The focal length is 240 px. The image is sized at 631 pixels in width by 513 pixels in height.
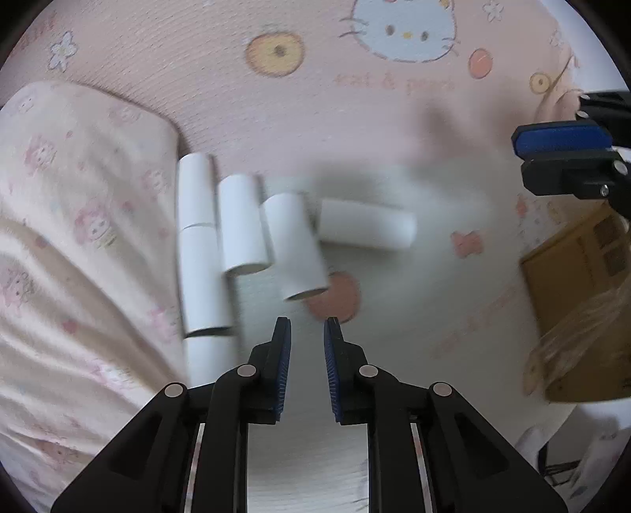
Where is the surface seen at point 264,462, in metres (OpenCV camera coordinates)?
(-0.060, 0.245, 0.217)

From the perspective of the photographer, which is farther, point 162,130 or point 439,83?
point 439,83

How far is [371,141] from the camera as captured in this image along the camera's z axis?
0.303 metres

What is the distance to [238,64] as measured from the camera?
18.9 centimetres

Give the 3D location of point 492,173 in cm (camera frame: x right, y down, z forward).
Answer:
(32.5, -16.0, 32.9)

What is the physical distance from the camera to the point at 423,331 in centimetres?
25.0

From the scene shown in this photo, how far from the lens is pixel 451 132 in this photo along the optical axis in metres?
0.320

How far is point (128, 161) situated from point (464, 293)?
1.377 ft

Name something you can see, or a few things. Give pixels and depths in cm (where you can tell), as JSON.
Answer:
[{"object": "brown cardboard box", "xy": [572, 284]}, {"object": "pink woven sheet", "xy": [237, 99], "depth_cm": 21.8}]

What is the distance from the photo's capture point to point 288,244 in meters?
0.232

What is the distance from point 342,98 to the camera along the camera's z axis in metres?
0.260

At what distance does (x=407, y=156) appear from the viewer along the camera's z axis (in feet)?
1.044

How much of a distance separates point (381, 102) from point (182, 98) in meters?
0.255

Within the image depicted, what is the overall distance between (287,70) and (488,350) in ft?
1.408

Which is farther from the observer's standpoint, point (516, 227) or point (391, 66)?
point (516, 227)

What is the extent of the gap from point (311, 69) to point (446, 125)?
24.1 cm

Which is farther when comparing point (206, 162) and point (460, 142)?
point (460, 142)

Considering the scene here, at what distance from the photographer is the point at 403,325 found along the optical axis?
0.829ft
